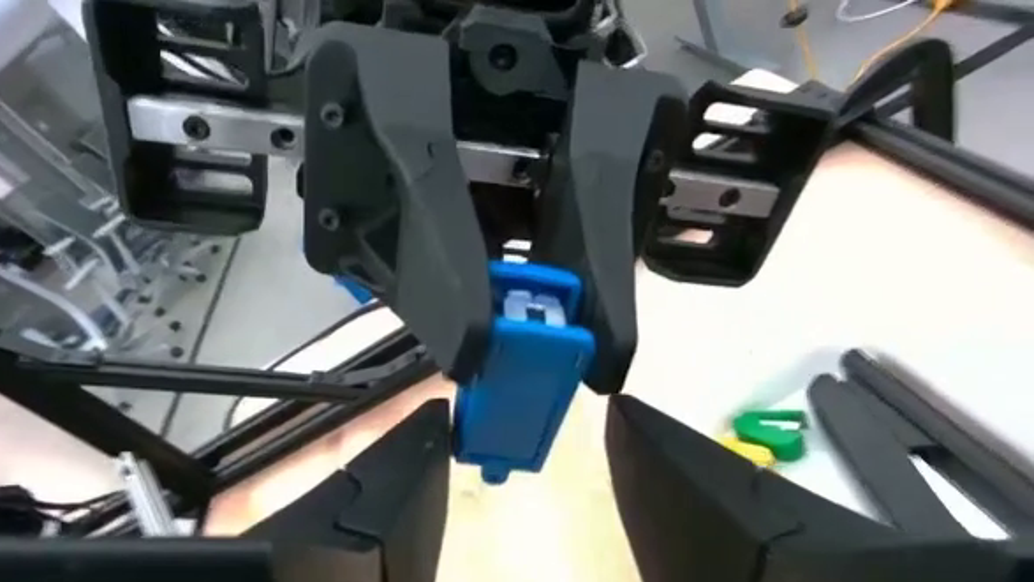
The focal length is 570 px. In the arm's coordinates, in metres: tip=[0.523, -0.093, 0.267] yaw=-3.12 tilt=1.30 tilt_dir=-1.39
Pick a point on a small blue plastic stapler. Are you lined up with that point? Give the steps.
Small blue plastic stapler: pixel (518, 373)
Where the gripper would land, going straight down: (526, 418)
Offset right in the picture ≈ 0.007 m
Offset up in the picture ≈ -0.009 m (measured parallel to the ground, though from here the point appears above the landing spot)
Picture right, in the arm's axes = (cos(yaw), sin(yaw)) = (cos(-3.12), sin(-3.12)) = (-1.000, -0.022)
Picture up, in the arm's axes = (-sin(yaw), cos(yaw)) = (0.022, -1.000)
Move = offset right × picture right + offset up × picture up = 0.007 × (-1.000, -0.022) + (-0.009) × (0.022, -1.000) = (-0.007, 0.009) m
Target = tip + move = (0.523, -0.093) + (-0.007, 0.009) = (0.516, -0.084) m
Length of the move = √((-0.007)² + 0.009²) = 0.011 m
Lined up (within 0.02 m)? 0.011 < 0.02, so yes
